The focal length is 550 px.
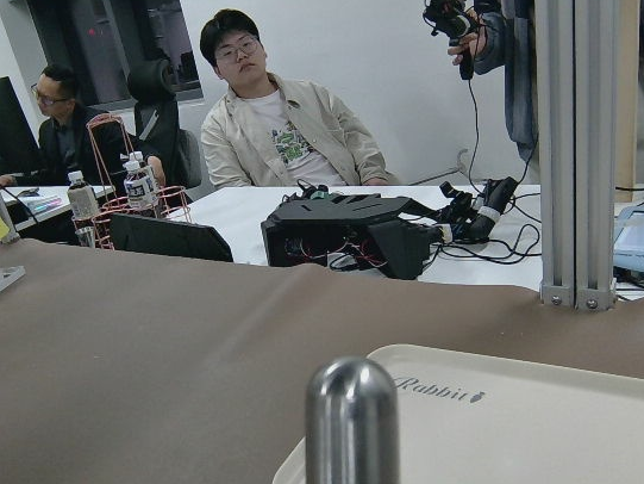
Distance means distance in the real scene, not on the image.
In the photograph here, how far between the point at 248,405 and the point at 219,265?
0.39 m

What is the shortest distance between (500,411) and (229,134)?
1.59m

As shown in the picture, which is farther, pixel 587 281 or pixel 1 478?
pixel 587 281

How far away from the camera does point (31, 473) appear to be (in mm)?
485

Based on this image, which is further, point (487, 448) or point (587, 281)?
point (587, 281)

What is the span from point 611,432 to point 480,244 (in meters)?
0.63

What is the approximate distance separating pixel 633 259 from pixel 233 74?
4.656ft

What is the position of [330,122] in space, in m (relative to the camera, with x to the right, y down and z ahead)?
(0.030, -0.435, 2.015)

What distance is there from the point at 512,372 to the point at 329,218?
48.6 cm

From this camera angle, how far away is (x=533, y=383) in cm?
47.9

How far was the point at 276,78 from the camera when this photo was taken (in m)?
1.99

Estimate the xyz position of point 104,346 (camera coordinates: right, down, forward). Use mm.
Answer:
(-276, 132, 688)

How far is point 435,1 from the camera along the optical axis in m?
1.21

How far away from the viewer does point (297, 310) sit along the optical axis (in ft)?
2.25

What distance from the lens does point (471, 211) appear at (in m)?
1.05

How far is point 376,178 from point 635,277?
3.915 feet

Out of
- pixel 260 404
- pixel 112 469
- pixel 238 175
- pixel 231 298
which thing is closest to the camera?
pixel 112 469

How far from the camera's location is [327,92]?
80.94 inches

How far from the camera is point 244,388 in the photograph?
21.67 inches

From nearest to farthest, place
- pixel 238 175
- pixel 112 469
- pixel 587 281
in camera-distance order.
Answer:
pixel 112 469, pixel 587 281, pixel 238 175

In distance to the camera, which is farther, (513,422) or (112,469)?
(112,469)

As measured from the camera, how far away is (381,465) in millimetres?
113

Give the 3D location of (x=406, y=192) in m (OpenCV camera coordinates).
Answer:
(0.210, -0.123, 1.381)
